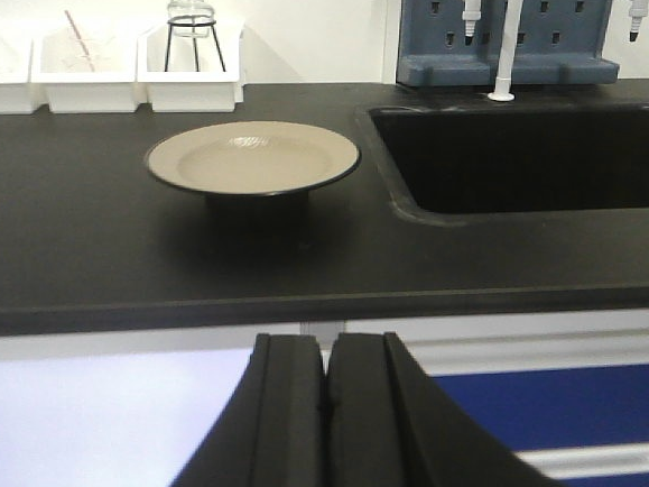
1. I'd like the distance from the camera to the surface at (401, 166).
947 millimetres
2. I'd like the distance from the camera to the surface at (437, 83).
992 millimetres
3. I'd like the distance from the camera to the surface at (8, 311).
423 millimetres
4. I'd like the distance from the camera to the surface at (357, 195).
607 millimetres
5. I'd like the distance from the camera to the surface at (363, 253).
499 millimetres
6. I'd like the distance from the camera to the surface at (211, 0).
1018 millimetres
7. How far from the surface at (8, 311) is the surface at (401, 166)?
670 millimetres
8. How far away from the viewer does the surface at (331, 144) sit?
621 millimetres
